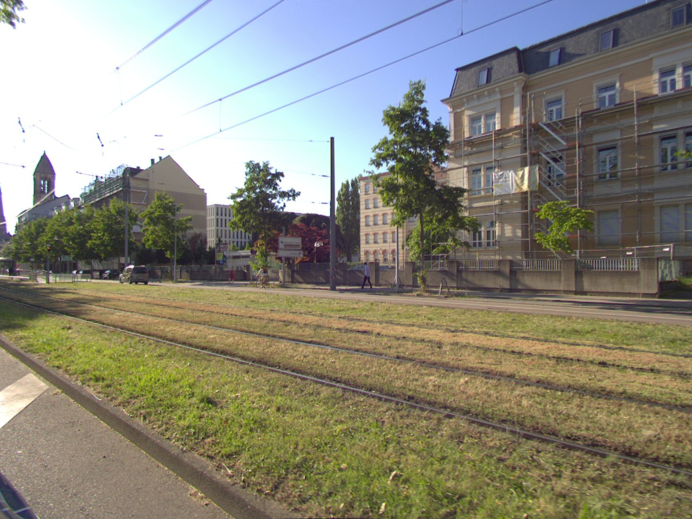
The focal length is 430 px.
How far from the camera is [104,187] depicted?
77.0m

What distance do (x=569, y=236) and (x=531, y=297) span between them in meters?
9.93

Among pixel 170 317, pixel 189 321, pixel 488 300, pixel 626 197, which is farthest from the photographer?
pixel 626 197

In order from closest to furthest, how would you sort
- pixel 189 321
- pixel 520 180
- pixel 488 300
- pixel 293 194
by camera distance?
pixel 189 321, pixel 488 300, pixel 520 180, pixel 293 194

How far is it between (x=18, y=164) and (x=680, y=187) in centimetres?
3506

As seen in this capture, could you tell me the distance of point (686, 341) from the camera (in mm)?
7689

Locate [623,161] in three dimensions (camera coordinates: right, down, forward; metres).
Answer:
(18.08, -6.23, 29.00)

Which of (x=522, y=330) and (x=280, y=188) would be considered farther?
(x=280, y=188)

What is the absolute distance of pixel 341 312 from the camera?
12.9 m

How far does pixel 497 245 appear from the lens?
3401 centimetres

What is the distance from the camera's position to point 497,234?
38.9 meters

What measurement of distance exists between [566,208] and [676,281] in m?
6.75

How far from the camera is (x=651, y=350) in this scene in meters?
6.76

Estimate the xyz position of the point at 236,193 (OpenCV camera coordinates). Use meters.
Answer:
(-9.18, -5.35, 35.70)

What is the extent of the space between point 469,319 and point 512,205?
24492mm

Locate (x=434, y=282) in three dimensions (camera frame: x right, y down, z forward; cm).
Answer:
(576, 144, 2863)

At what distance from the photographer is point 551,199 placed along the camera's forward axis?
32.0 metres

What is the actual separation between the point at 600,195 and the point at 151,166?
72991mm

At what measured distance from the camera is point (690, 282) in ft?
80.7

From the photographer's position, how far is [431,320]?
11.1 m

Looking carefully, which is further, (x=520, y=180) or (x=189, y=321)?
(x=520, y=180)

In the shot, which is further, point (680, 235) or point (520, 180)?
point (520, 180)

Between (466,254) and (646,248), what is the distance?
12004 millimetres
